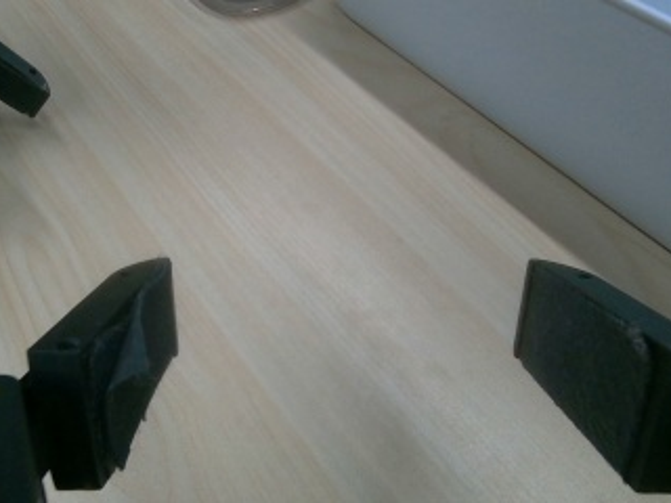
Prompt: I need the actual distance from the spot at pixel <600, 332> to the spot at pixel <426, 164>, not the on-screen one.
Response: Roughly 14.3 cm

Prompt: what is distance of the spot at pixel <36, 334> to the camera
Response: Roughly 16.8 cm

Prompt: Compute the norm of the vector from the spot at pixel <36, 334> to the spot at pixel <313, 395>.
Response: Roughly 11.0 cm

